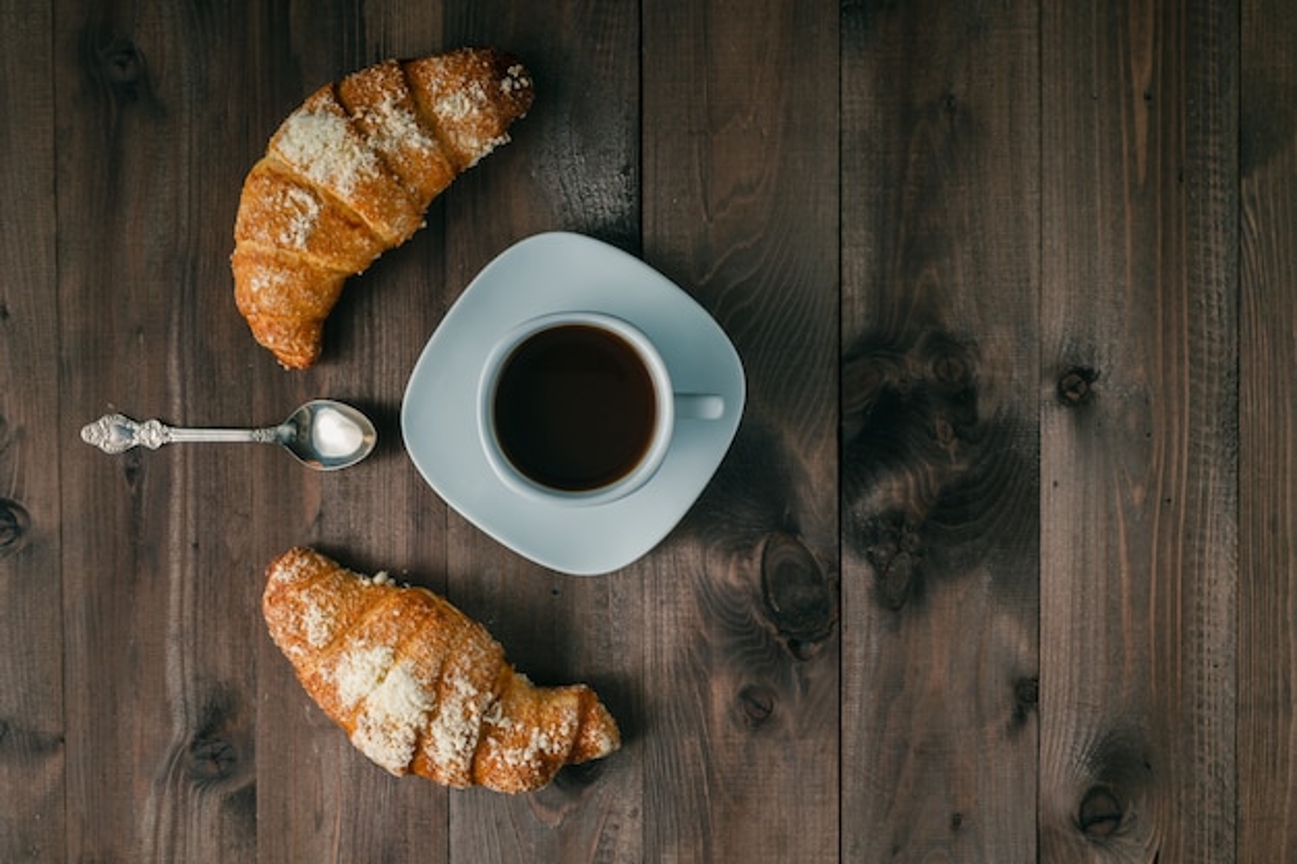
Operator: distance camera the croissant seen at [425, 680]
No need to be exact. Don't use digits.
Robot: Seventy-two centimetres
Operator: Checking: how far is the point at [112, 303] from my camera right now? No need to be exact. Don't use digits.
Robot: Seventy-six centimetres
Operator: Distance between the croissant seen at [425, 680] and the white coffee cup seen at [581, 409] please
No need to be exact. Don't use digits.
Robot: Thirteen centimetres
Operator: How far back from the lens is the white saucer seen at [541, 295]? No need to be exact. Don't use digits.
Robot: Seventy-three centimetres
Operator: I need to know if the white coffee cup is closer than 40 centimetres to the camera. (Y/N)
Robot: N
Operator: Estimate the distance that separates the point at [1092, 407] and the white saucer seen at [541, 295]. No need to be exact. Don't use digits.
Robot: Twenty-five centimetres
